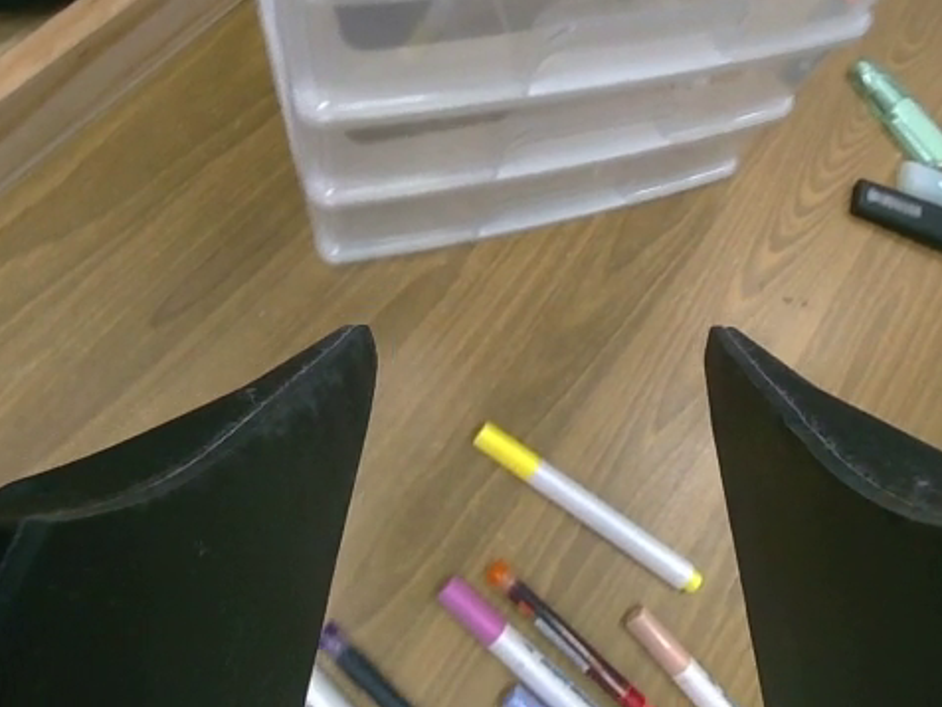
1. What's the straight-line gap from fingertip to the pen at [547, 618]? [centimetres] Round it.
~23 centimetres
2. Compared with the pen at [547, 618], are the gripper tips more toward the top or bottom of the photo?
top
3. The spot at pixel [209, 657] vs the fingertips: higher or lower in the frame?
lower
